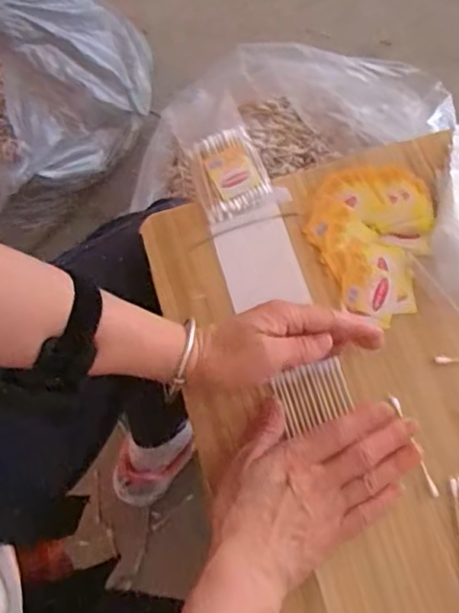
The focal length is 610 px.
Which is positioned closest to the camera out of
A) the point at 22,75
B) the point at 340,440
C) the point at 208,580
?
the point at 208,580

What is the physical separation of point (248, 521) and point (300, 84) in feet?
2.16

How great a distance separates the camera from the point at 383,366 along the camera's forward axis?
488mm

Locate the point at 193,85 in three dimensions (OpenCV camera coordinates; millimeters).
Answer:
(-56, -345, 889)

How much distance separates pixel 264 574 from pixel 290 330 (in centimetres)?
14.5

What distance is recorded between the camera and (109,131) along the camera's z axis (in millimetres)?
938

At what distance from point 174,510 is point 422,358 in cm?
50.3

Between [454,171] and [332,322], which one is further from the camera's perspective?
[454,171]

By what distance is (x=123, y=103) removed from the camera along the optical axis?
91.1 cm

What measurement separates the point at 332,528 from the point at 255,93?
2.141 ft

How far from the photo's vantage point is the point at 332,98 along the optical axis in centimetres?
87.6

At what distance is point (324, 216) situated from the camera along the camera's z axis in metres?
0.50

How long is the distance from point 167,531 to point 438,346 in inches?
20.53

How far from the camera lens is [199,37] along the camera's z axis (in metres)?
1.21

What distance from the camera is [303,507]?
43.5 cm

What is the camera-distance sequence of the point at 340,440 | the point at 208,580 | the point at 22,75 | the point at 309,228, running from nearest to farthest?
the point at 208,580 < the point at 340,440 < the point at 309,228 < the point at 22,75

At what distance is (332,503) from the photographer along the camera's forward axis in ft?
1.46

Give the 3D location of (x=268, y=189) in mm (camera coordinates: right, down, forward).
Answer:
(34, -103, 510)

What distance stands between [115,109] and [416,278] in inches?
24.01

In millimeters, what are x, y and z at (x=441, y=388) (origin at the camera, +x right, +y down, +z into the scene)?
(161, 55, 484)

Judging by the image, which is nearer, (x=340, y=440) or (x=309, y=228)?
(x=340, y=440)

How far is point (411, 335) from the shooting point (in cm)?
49.0

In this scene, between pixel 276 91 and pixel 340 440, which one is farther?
pixel 276 91
